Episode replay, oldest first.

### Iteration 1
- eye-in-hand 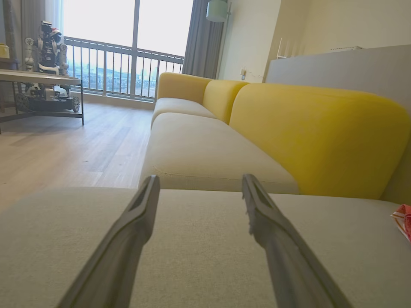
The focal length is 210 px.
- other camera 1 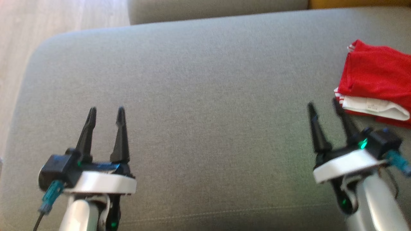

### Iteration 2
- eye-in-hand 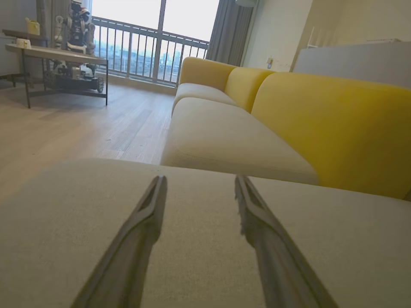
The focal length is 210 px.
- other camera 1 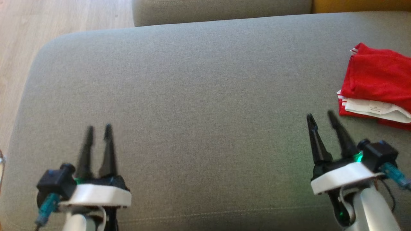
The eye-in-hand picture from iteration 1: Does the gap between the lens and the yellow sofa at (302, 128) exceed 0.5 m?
Yep.

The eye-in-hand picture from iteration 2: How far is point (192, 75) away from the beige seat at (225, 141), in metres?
2.33 m.

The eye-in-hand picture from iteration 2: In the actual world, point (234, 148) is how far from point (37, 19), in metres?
3.34 m.

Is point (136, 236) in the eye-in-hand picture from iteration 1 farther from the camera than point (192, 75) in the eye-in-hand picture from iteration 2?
Nope.

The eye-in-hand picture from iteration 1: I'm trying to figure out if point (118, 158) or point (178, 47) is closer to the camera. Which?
Point (118, 158).

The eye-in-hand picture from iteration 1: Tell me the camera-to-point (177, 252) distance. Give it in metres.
0.30 m.

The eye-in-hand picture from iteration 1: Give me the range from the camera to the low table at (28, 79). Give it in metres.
1.59 m.

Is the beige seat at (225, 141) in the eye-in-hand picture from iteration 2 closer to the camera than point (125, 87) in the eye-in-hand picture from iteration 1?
Yep.

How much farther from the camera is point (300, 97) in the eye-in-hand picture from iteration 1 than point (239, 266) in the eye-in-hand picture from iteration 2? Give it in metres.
0.69 m.

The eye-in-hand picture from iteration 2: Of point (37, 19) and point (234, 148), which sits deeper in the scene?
Point (37, 19).

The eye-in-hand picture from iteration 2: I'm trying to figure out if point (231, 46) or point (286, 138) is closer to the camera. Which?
Point (286, 138).

